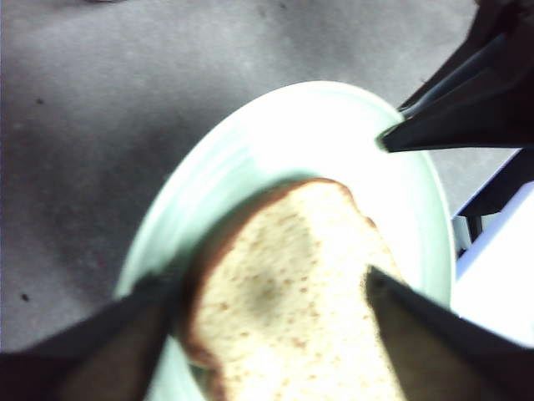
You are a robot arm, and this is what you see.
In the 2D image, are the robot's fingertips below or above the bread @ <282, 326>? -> Above.
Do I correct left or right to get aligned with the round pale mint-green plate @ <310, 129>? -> Right.
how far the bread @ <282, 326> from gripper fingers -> 17 mm.
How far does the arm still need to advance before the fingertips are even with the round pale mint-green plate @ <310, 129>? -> 39 mm.
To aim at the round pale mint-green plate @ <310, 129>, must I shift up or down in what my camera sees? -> Up.
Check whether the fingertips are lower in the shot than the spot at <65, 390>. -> No.
